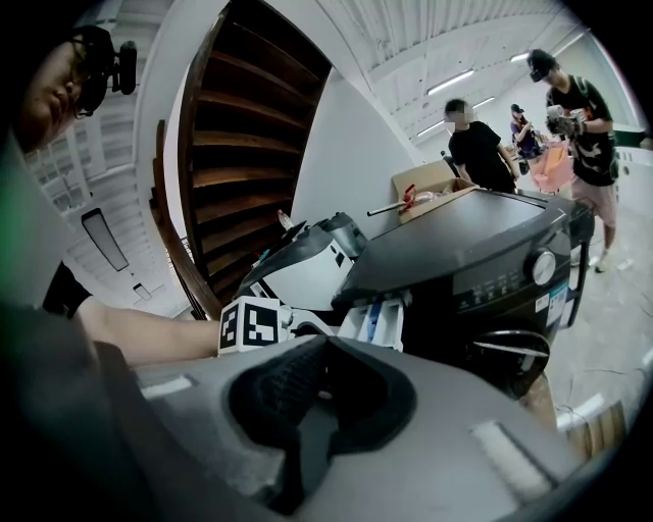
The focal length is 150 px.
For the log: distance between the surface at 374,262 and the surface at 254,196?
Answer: About 150 centimetres.
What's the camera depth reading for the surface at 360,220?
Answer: About 179 centimetres.
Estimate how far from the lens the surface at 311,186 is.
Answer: About 179 centimetres.
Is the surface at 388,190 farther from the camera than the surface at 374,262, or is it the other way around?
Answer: The surface at 388,190.
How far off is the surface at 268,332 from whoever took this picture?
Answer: About 18 centimetres.
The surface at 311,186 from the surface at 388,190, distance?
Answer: About 91 centimetres.
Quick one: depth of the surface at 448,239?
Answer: About 34 centimetres.
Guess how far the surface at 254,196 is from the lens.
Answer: About 148 centimetres.
